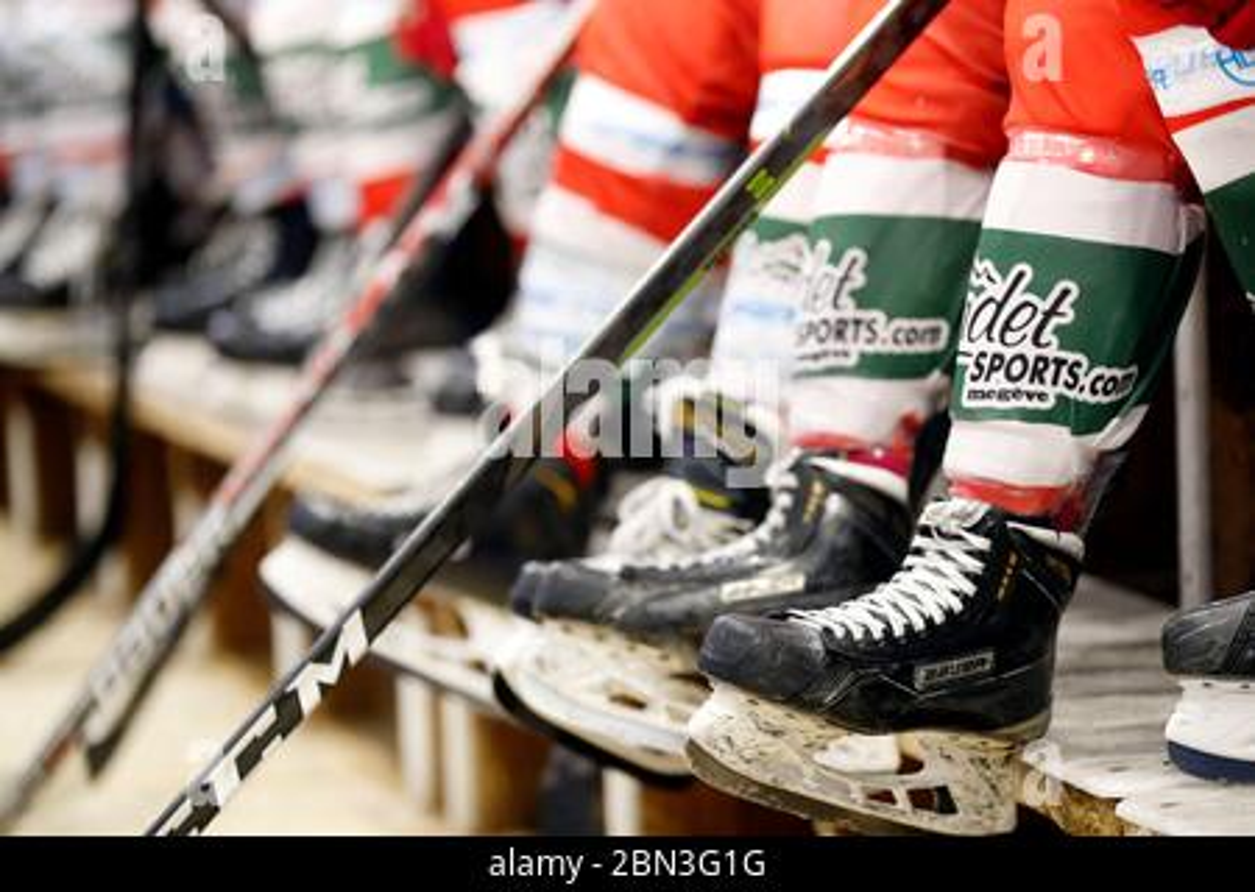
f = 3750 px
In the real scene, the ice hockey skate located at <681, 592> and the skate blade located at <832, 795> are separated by 0.2 m, point to point.
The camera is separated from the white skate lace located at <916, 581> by 2.4 m.
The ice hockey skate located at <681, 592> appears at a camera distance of 2.6 m.
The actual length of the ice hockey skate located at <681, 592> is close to 0.3 m.
